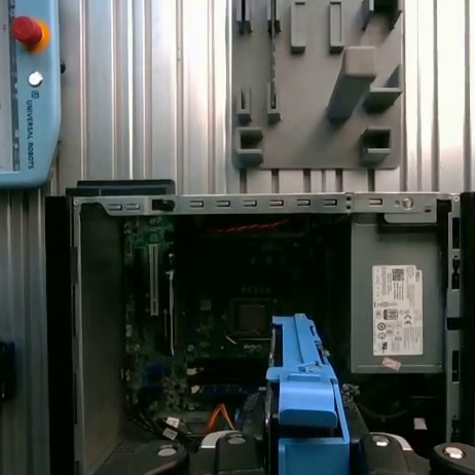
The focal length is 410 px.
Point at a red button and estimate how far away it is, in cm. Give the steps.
Position in the image: (27, 31)
Opposite edges: (19, 41), (33, 20)
Apparent size = sqrt((33 - 19)**2 + (41 - 20)**2) = 25 px
Real size ~ 2.8 cm
Depth = focal length * real size / apparent size = 410 * 2.8 / 25 = 45.9 cm
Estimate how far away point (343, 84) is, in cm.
39.0
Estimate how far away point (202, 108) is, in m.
0.51
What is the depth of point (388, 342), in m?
0.35
